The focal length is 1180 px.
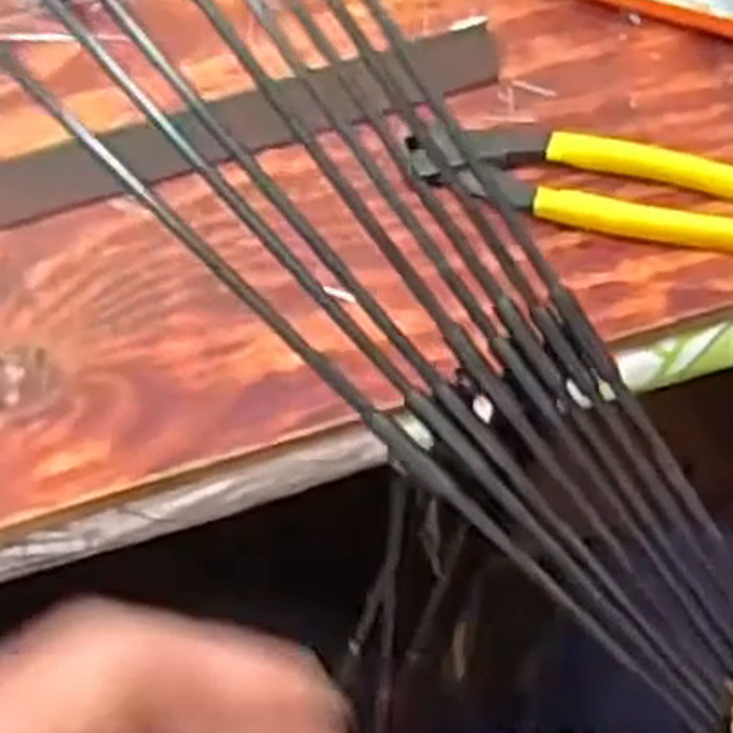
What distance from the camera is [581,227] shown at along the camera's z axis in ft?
1.546

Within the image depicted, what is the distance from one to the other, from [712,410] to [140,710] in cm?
102.0

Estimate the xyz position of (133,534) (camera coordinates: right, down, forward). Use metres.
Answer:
(-0.087, 0.063, 0.475)

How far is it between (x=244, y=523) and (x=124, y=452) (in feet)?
0.531

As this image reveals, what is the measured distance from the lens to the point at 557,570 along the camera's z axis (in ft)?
0.745

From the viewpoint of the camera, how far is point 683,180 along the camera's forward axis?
473mm

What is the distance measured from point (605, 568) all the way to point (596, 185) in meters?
0.289

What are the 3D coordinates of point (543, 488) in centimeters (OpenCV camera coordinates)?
(3.5, 2.4, 22.8)

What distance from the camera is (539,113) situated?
1.657 feet

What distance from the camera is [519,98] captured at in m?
0.510

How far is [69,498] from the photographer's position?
0.453 meters

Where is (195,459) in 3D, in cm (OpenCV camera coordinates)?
(-6.2, 3.4, 45.3)

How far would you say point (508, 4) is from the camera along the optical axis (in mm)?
538

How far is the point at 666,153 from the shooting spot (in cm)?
47.1

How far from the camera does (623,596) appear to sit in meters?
0.228

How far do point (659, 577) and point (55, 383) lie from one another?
30.2cm
